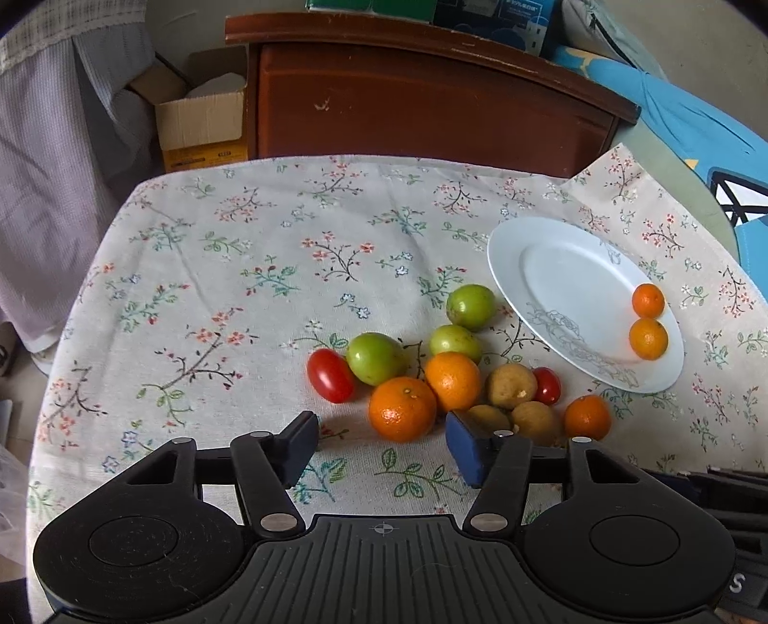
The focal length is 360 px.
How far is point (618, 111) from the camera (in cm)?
32.0
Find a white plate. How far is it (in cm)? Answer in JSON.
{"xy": [564, 280], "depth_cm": 28.2}
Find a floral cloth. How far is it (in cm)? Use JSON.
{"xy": [220, 276], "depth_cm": 22.7}
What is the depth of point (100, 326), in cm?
17.9
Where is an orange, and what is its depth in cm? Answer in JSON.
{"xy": [401, 406], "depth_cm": 15.9}
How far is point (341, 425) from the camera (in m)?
0.173
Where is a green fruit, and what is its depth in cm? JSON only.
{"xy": [377, 358], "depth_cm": 17.3}
